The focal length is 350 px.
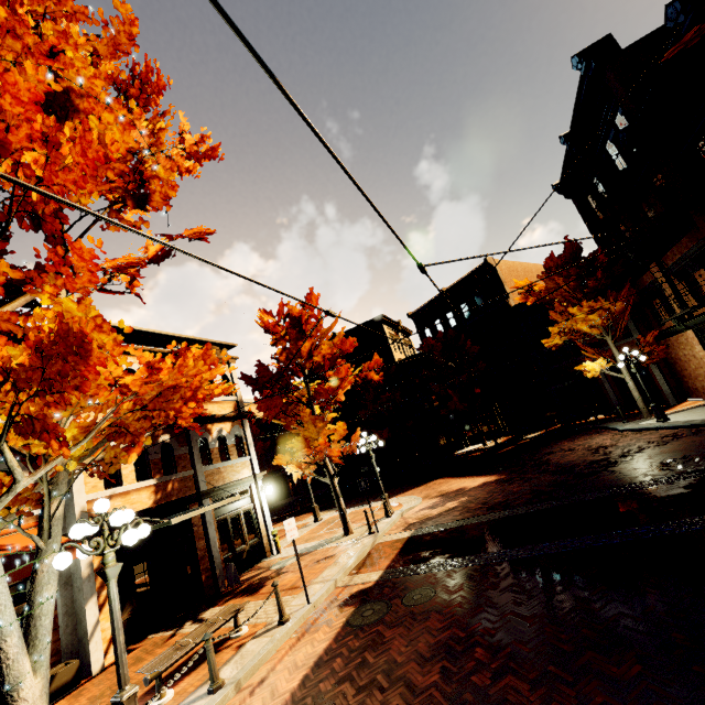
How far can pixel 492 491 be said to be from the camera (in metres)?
14.1

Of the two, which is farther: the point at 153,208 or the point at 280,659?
the point at 153,208

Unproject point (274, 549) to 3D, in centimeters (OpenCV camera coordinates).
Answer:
(-331, 838, 1503)

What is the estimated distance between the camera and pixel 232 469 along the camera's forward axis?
14898 millimetres

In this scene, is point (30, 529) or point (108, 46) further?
point (30, 529)

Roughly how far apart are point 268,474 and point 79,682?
108ft

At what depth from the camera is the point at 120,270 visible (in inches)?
307

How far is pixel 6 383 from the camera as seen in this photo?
4648mm

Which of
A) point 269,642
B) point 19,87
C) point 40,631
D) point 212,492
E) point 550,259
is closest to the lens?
point 19,87

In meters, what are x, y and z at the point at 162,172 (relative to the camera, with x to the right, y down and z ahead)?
(-4.36, -4.14, 8.09)

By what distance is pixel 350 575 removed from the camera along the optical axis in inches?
395

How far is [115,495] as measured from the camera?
10.7 m

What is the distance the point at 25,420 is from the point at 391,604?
7.44 meters

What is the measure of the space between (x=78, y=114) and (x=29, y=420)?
635cm

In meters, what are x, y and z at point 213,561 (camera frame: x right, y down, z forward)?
(-4.92, 7.37, 12.44)

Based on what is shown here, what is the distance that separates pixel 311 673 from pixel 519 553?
4.98 meters

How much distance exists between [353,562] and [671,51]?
1253 cm

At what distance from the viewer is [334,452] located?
44.1 feet

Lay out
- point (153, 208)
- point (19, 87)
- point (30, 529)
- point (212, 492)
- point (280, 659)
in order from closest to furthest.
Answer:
point (19, 87)
point (280, 659)
point (153, 208)
point (30, 529)
point (212, 492)

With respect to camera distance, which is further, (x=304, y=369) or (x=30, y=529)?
(x=304, y=369)

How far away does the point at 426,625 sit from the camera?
6375 mm

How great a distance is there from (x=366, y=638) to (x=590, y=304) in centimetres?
1873

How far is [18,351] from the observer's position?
178 inches
